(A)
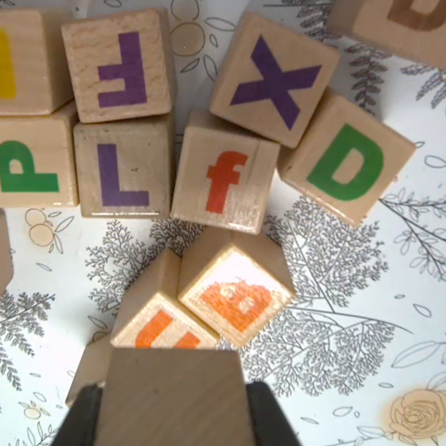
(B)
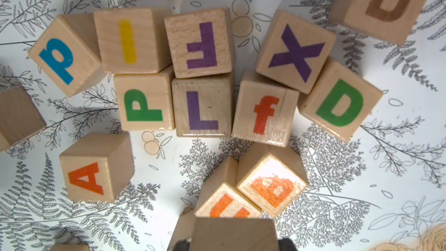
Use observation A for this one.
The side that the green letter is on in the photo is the right.
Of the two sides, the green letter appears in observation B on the right.
